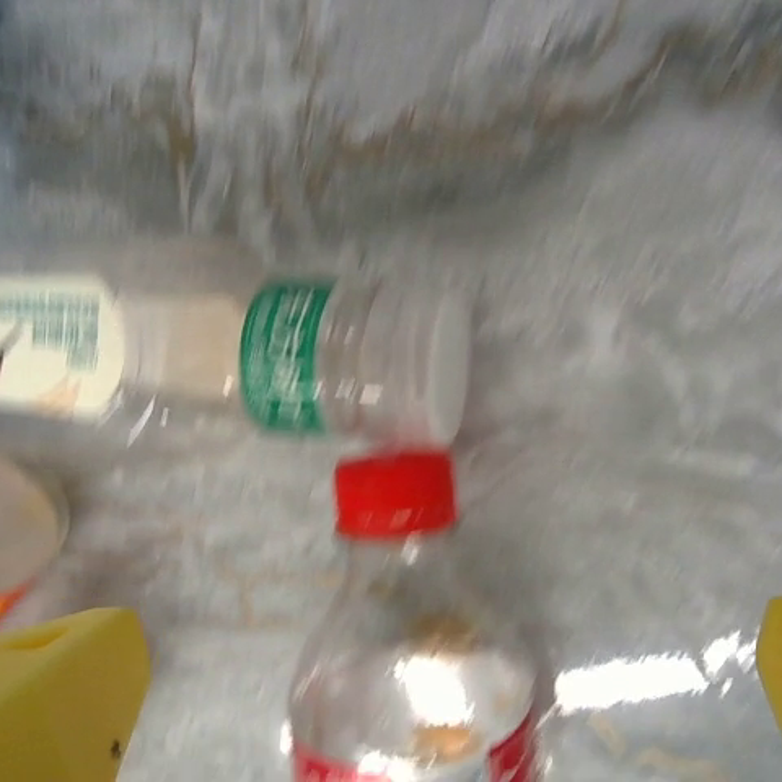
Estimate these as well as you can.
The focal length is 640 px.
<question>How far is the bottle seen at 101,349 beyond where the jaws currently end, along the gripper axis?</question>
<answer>Roughly 2.6in.</answer>
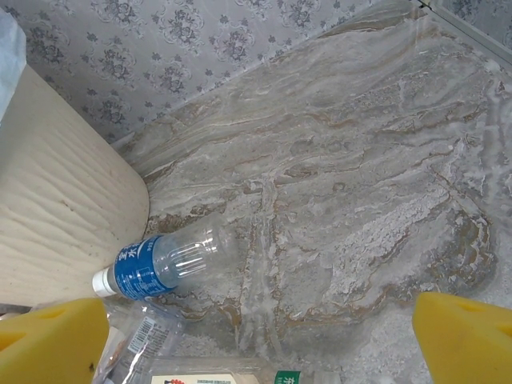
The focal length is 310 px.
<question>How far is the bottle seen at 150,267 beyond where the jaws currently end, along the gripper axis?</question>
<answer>Roughly 7.0in.</answer>
